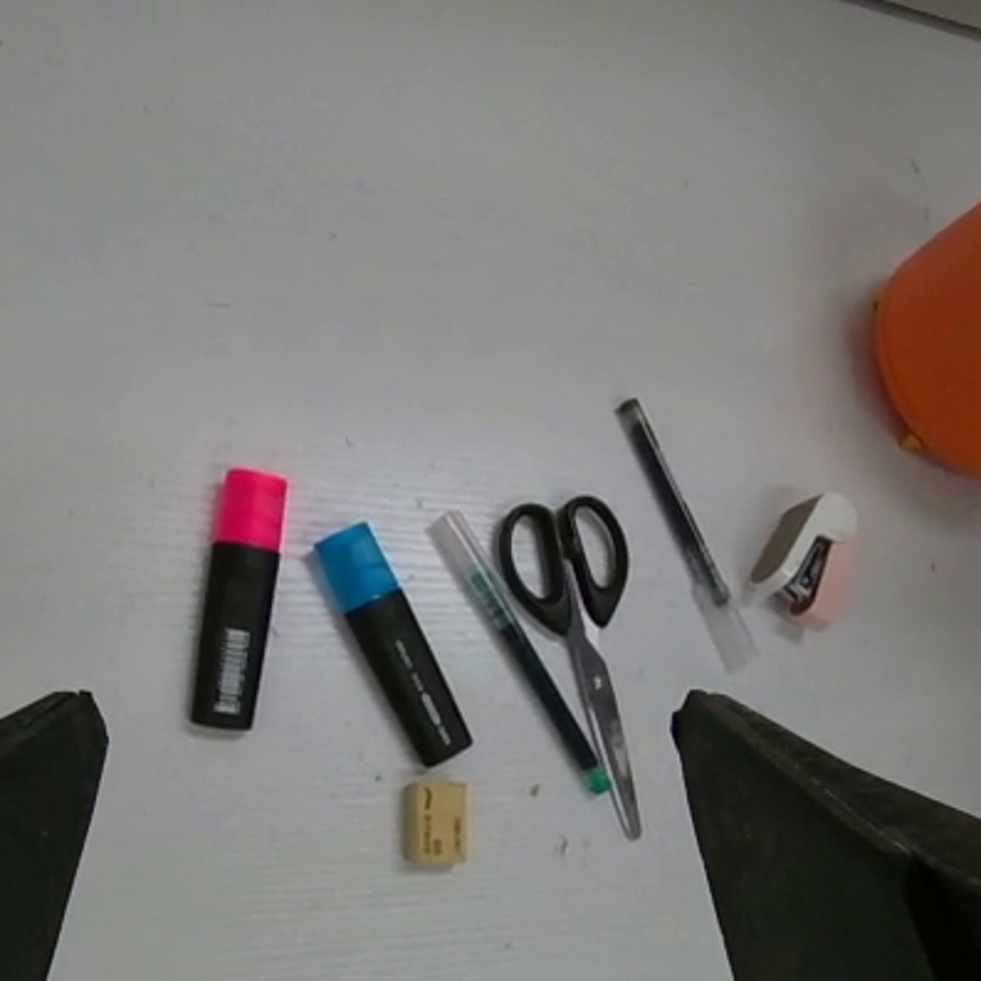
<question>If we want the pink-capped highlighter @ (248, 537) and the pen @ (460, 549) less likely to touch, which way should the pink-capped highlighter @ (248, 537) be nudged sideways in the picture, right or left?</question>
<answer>left</answer>
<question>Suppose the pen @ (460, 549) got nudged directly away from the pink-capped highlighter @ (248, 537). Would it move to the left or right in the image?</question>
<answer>right</answer>
